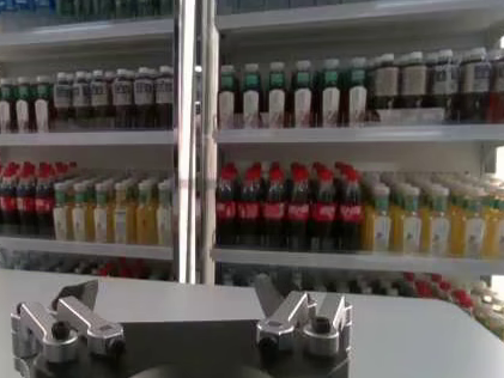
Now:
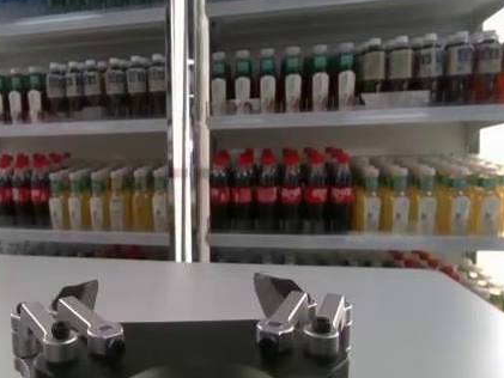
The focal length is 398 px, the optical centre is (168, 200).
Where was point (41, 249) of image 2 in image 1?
[45, 258]
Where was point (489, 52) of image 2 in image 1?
out of view
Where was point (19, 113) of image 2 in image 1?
[26, 122]
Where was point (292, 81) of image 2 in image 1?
[302, 96]
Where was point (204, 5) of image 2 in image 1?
[213, 17]
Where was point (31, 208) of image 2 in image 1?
[35, 218]
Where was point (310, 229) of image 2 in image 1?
[318, 246]
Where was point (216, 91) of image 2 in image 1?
[224, 104]
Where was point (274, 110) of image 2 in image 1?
[283, 125]
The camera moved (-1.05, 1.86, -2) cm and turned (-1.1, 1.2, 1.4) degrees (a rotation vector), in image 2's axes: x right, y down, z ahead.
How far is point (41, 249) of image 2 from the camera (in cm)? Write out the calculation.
Same point in image 1: (45, 258)
Lens distortion: small
Corrected for the turn = (45, 258) rotated by (1.1, -1.2, -1.4) degrees = (38, 254)
Shift in y = 254 − 249 = 5 px, too small to triangulate
Depth ≈ 159.0 cm
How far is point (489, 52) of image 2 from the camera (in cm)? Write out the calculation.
Same point in image 1: out of view, so can't triangulate
Depth ≈ 104.0 cm
